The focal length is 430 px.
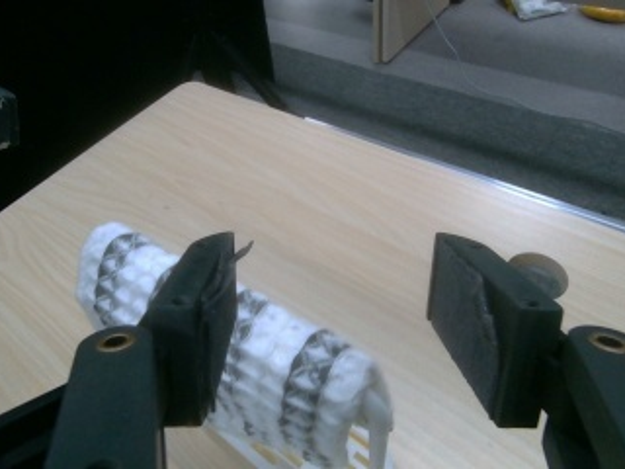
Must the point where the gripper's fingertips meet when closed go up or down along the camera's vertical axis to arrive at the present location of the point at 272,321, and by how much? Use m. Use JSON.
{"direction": "down", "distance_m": 0.022}

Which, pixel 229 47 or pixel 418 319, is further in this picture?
pixel 229 47

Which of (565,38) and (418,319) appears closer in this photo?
(418,319)

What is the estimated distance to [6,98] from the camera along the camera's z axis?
170 mm

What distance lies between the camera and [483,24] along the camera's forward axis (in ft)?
6.00

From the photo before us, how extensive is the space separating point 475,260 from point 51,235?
1.640 feet

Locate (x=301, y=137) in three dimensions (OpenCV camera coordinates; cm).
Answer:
(-1.4, -11.8, 52.0)

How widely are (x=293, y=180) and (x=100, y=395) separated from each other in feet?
1.41

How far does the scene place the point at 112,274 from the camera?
0.18 m

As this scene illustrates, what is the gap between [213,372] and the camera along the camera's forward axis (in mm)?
78

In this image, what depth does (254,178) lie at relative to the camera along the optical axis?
48.5 cm

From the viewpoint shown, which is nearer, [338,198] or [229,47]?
[338,198]

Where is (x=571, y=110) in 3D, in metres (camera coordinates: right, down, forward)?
(0.853, -0.409, 1.431)

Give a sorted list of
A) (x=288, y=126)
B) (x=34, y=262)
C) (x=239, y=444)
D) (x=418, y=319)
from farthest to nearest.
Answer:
(x=288, y=126)
(x=34, y=262)
(x=418, y=319)
(x=239, y=444)

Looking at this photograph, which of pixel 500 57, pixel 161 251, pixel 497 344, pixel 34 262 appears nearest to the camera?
pixel 497 344

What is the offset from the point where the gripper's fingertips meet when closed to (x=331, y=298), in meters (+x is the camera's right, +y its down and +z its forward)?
(0.012, 0.048, 0.265)

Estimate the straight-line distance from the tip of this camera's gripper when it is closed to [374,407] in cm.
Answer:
5.9

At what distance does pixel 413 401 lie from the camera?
31.6cm

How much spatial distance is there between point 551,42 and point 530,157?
2.270 ft

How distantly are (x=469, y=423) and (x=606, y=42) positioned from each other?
1896 millimetres

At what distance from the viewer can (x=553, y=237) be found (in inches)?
15.42

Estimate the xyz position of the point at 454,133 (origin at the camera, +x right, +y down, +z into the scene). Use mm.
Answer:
(469, -334, 1429)

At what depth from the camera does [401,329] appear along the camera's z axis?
0.35 m

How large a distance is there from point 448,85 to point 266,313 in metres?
1.64

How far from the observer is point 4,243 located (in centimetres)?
46.5

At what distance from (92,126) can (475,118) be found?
1.24 metres

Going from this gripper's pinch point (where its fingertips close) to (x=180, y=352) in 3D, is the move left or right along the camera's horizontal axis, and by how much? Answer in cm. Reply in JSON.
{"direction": "left", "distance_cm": 2.6}
